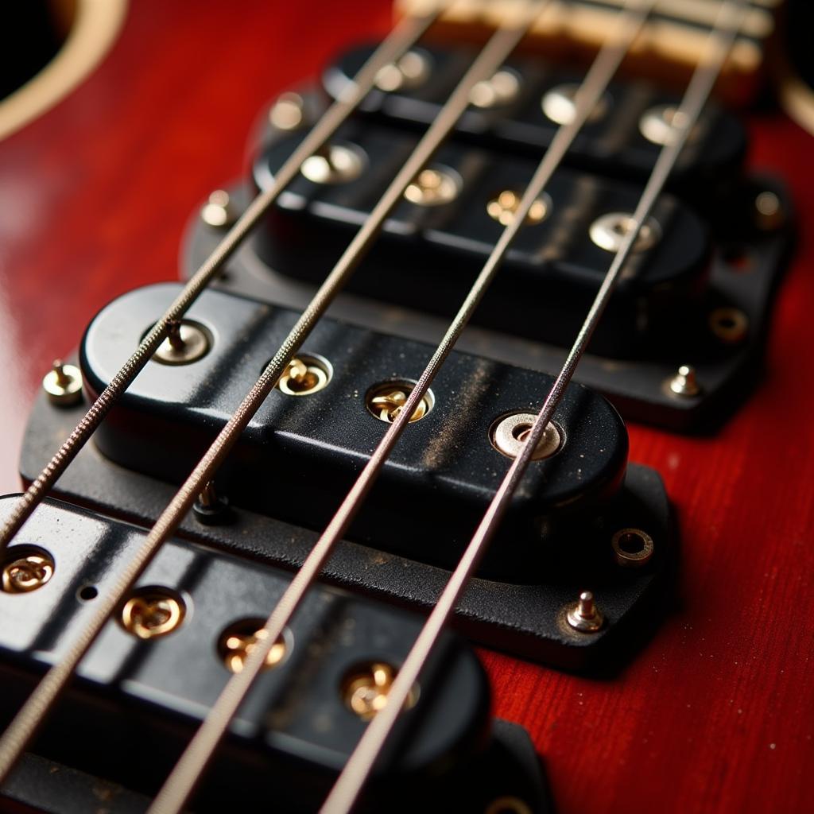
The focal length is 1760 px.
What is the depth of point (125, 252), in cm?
33.4
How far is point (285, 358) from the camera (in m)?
0.265
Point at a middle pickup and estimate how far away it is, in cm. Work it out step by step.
Location: (349, 431)
Edge pixels: (85, 362), (618, 496)
Size in pixels = √((618 − 85)² + (496 − 362)²) = 550 px
Real size ≈ 8.3 cm
Distance from the camera = focal length × real size ÷ size in pixels = 1760 × 8.3 ÷ 550 = 26.6 cm
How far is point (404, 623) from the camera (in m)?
0.235
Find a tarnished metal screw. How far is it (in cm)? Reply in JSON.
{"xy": [370, 689], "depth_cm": 22.9}
